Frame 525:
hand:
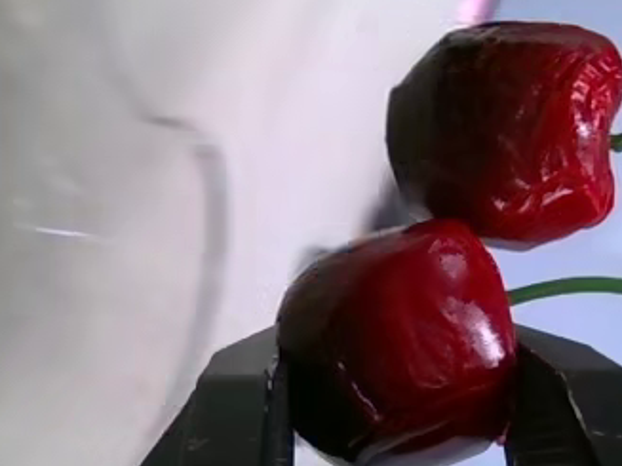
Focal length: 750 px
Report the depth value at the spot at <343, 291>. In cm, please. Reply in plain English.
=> From where the picture was taken, the spot at <343, 291> is about 8.5 cm away.
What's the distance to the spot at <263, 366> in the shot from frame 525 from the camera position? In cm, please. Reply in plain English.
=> In camera coordinates, the spot at <263, 366> in the shot from frame 525 has a depth of 8.2 cm.
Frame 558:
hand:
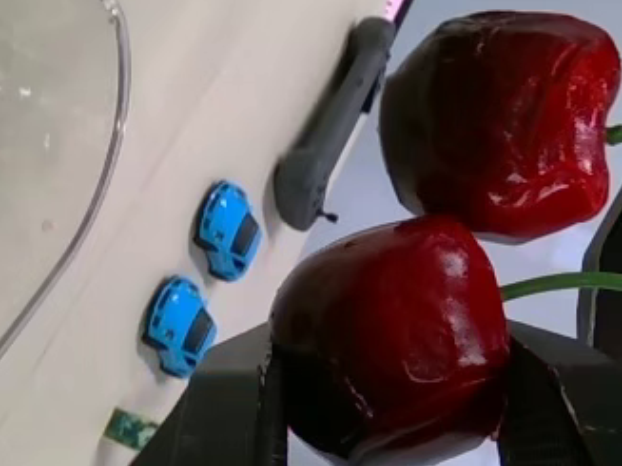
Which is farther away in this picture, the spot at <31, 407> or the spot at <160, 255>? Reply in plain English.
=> Depth comparison of the spot at <31, 407> and the spot at <160, 255>: the farther is the spot at <160, 255>.
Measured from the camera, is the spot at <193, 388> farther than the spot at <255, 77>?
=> no
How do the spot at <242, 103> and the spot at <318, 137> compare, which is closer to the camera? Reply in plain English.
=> Weighing the spot at <242, 103> against the spot at <318, 137> for camera distance, the nearer is the spot at <242, 103>.
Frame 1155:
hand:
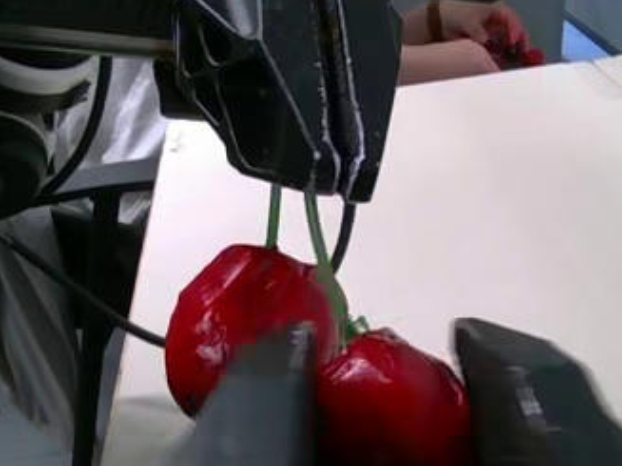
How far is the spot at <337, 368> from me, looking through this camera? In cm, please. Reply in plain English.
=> The camera is separated from the spot at <337, 368> by 8.5 cm.
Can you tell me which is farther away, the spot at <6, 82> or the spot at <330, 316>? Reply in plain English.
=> Of the spot at <6, 82> and the spot at <330, 316>, the one with the larger depth is the spot at <6, 82>.
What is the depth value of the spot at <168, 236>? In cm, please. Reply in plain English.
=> The estimated depth of the spot at <168, 236> from the camera is 51.3 cm.
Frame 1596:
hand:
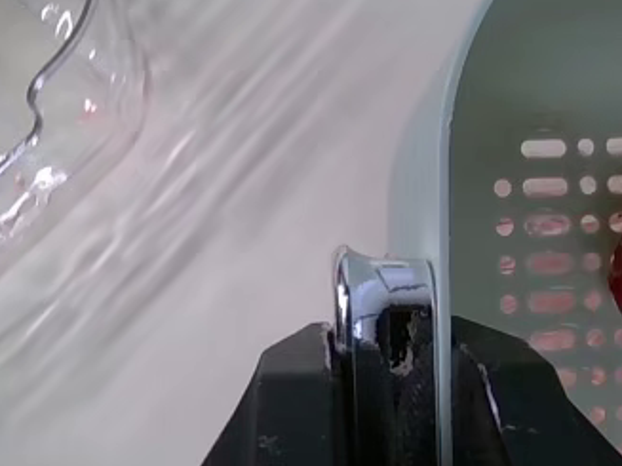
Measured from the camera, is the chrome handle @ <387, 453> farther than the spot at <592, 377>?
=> no
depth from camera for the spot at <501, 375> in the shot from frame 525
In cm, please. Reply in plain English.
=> Relative to the camera, the spot at <501, 375> in the shot from frame 525 sits at a depth of 8.5 cm.
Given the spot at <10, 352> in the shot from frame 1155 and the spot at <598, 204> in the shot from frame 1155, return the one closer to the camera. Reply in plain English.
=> Depth-wise, of the spot at <10, 352> in the shot from frame 1155 and the spot at <598, 204> in the shot from frame 1155, the nearer is the spot at <598, 204> in the shot from frame 1155.
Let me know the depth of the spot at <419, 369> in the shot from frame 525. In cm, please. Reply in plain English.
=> The range from the camera to the spot at <419, 369> in the shot from frame 525 is 8.2 cm.
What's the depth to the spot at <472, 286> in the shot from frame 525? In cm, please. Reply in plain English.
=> The spot at <472, 286> in the shot from frame 525 has a depth from the camera of 8.7 cm.
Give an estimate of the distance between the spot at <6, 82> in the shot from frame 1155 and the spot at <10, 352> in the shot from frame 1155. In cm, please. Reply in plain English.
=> The segment joining the spot at <6, 82> in the shot from frame 1155 and the spot at <10, 352> in the shot from frame 1155 has a length of 94.8 cm.
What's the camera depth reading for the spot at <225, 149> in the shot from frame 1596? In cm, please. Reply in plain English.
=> Measured from the camera, the spot at <225, 149> in the shot from frame 1596 is 26.1 cm away.
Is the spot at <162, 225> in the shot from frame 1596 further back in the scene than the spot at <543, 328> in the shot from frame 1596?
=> yes
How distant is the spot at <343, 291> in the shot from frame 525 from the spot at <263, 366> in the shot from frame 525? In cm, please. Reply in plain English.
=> From the spot at <263, 366> in the shot from frame 525 to the spot at <343, 291> in the shot from frame 525 it is 1.2 cm.
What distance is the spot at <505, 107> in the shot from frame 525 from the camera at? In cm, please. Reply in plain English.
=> Along the camera's viewing axis, the spot at <505, 107> in the shot from frame 525 is 8.9 cm out.
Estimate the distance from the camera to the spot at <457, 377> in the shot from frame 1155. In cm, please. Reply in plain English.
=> The spot at <457, 377> in the shot from frame 1155 has a depth from the camera of 9.0 cm.
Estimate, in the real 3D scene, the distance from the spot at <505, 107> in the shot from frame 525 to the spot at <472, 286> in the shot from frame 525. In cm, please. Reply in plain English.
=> The spot at <505, 107> in the shot from frame 525 and the spot at <472, 286> in the shot from frame 525 sit about 2.2 cm from each other.
